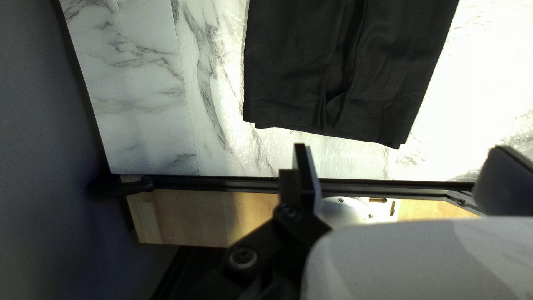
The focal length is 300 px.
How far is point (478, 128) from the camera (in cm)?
41.3
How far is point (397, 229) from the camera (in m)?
0.08
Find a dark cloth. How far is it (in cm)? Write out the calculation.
Location: (341, 54)
Edge pixels: (244, 72), (431, 74)
Size in the image = √((431 − 244)² + (74 − 72)²) = 187 px
True size ≈ 23.7 cm
Depth = focal length × true size ÷ size in the image = 300 × 23.7 ÷ 187 = 38.0 cm
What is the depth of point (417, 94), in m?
0.39
